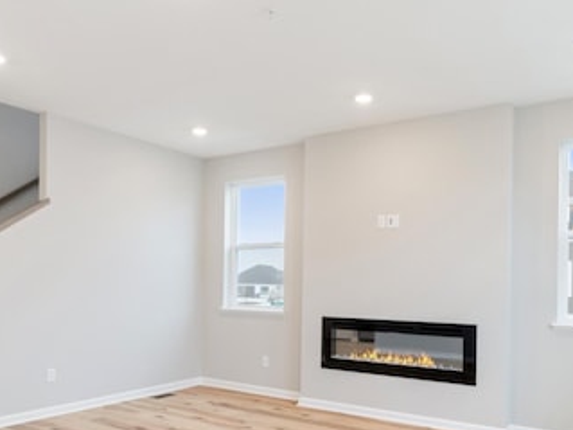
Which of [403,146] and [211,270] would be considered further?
[211,270]

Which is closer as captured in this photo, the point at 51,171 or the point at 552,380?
the point at 552,380

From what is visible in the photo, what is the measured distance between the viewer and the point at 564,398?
3819 mm

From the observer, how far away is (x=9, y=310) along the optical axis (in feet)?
14.7

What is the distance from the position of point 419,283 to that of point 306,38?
2.29 m

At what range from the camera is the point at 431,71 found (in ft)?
12.1

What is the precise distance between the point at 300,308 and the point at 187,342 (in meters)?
1.50

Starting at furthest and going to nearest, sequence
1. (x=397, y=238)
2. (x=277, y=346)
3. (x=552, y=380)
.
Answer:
(x=277, y=346) > (x=397, y=238) > (x=552, y=380)

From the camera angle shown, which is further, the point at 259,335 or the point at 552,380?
the point at 259,335

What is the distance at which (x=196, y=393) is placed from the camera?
5606mm

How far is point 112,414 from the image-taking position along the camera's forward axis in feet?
15.3

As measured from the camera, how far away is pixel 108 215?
529 centimetres

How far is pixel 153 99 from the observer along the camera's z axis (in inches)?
175

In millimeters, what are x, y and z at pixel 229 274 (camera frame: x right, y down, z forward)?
(-666, 717, 6172)

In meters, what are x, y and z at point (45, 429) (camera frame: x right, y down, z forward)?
(-1.96, 1.76, 4.23)

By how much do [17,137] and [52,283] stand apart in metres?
1.87

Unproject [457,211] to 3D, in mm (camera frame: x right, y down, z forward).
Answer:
(1437, -16, 4394)

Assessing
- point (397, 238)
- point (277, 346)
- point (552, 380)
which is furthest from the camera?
point (277, 346)

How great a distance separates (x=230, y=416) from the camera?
4.64m

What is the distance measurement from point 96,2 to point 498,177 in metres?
3.09

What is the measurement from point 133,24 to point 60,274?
8.57ft

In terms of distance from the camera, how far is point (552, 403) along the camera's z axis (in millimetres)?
3866

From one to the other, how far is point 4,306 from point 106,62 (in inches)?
88.5
